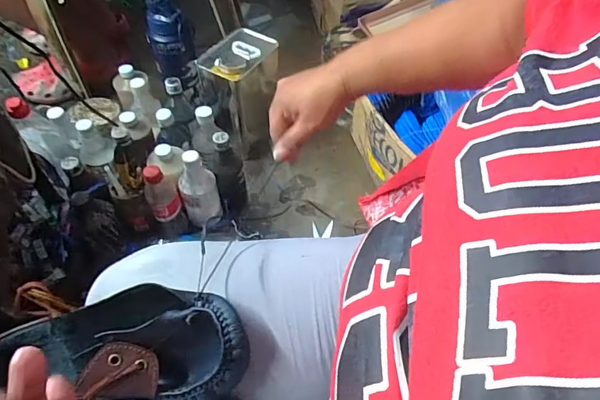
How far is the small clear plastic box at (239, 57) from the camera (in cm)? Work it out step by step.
Endpoints: (196, 61), (278, 61)
Physical span ≈ 16.8 cm
Span in the image = 278 − 196 = 82 px
Focal length ≈ 430 px
Depth = focal length × physical span ÷ span in the image = 430 × 16.8 ÷ 82 = 88.1 cm
